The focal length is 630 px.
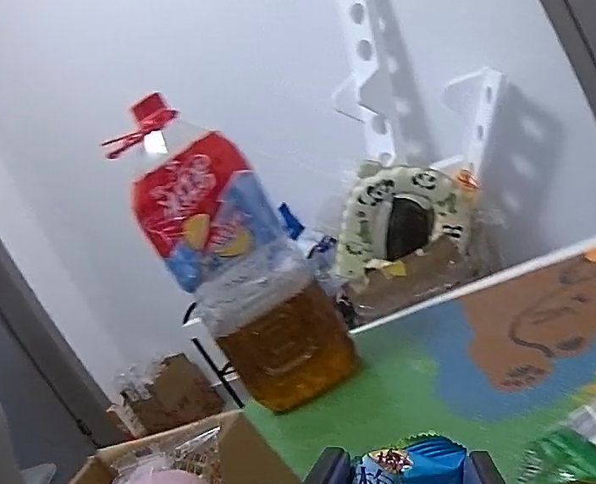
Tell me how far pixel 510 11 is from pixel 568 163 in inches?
19.39

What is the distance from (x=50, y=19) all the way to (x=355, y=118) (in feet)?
4.39

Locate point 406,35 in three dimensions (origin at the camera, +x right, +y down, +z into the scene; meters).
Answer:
(0.308, -0.628, 1.821)

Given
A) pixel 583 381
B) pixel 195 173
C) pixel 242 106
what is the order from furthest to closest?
pixel 242 106 → pixel 195 173 → pixel 583 381

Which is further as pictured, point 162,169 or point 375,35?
point 375,35

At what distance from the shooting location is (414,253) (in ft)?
5.72

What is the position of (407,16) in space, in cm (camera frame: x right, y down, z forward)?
(30.6, -68.1, 179.7)

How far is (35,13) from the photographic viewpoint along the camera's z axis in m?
2.30

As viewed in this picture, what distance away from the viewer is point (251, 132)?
2.15m

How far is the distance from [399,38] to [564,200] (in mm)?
707

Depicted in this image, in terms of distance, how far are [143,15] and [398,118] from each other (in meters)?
1.01

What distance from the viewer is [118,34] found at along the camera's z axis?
7.207ft

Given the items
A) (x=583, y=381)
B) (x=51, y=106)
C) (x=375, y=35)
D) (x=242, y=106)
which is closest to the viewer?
(x=583, y=381)

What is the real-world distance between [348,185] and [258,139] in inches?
19.43

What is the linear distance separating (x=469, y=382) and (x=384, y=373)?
103mm

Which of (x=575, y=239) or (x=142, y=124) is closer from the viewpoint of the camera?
(x=142, y=124)

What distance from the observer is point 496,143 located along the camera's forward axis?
1.84 m

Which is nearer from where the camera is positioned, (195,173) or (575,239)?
(195,173)

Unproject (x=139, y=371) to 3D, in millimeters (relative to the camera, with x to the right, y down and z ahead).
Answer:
(-721, 560, 2736)

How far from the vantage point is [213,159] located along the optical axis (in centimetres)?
50.1

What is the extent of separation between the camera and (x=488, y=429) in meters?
0.35

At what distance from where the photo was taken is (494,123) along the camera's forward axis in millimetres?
1694

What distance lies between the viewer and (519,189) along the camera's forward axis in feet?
6.12
